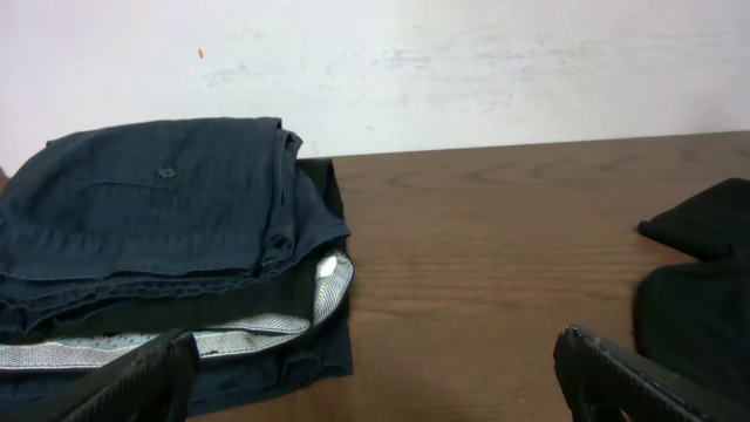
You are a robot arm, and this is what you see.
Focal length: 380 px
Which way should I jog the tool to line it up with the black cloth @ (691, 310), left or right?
Right.

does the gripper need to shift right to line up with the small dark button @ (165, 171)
No.

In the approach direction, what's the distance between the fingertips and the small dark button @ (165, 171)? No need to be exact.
23cm.

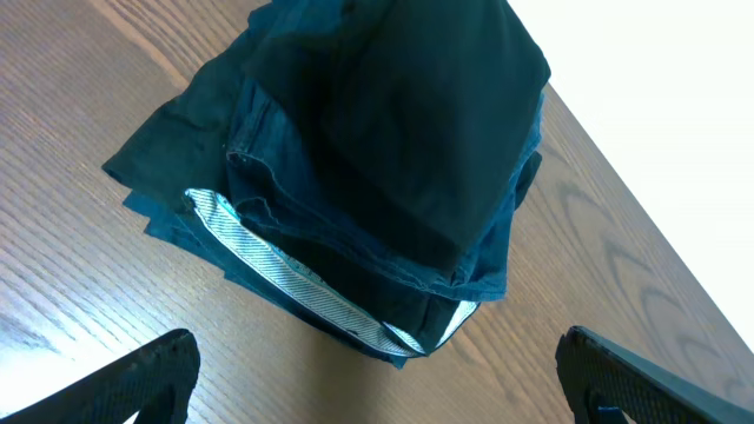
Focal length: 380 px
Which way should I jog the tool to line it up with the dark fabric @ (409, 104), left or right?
Right.

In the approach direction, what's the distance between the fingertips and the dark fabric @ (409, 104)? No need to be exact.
18cm.

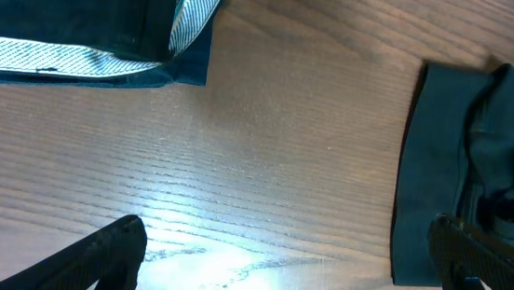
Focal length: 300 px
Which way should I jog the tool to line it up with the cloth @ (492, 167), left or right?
Right.

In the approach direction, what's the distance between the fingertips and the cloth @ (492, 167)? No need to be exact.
18cm.

